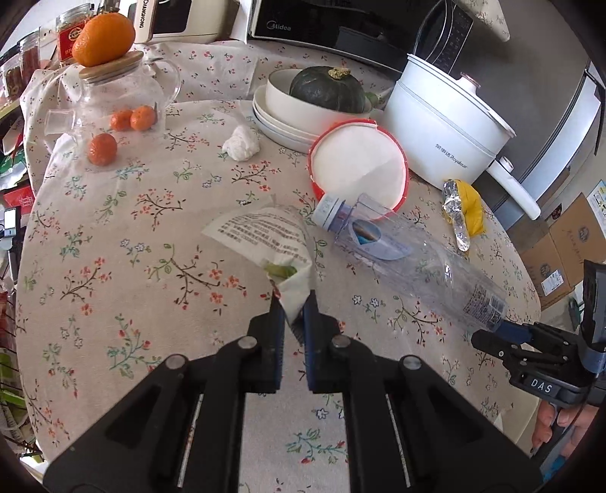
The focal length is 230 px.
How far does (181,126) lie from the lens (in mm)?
265

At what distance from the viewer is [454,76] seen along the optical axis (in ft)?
1.089

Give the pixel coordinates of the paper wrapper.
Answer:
(264, 235)

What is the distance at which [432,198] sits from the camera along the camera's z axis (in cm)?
30.5

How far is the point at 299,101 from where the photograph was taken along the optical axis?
0.722 feet

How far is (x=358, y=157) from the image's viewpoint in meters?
0.230

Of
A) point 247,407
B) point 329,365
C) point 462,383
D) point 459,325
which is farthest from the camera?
point 459,325

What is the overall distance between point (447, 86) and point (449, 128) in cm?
5.9

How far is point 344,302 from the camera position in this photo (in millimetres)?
182

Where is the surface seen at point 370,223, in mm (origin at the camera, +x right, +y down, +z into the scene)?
(62, -13, 178)

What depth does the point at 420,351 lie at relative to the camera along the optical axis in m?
0.169

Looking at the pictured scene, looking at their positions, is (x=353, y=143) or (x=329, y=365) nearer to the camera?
(x=329, y=365)

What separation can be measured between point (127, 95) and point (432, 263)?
1.130ft

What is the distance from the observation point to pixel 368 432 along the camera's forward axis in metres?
0.040

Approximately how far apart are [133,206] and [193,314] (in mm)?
121

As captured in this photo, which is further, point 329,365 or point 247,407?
point 247,407

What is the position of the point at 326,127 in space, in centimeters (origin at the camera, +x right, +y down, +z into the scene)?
(3.7, -12.5, 23.7)
